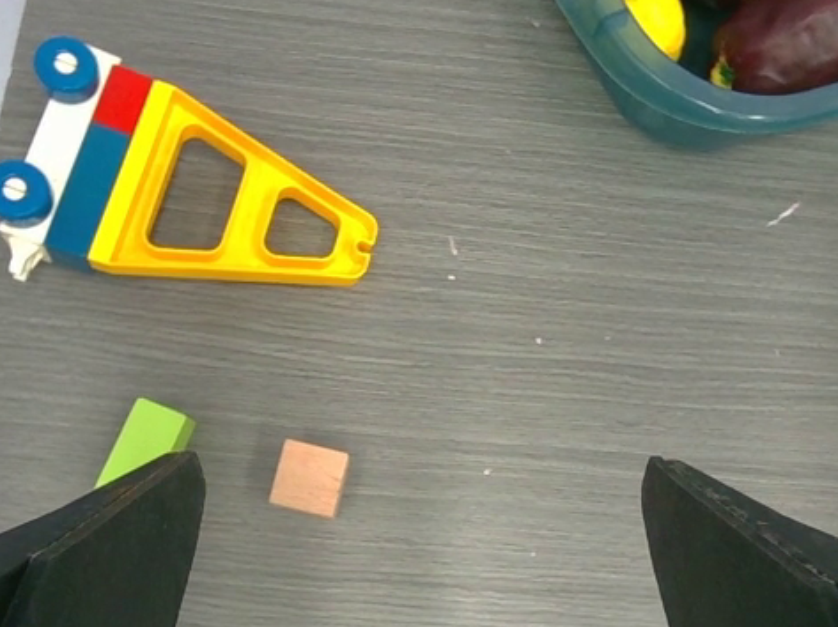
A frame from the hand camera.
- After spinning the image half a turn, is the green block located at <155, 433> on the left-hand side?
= no
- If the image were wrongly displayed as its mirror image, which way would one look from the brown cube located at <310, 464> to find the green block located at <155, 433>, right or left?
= right
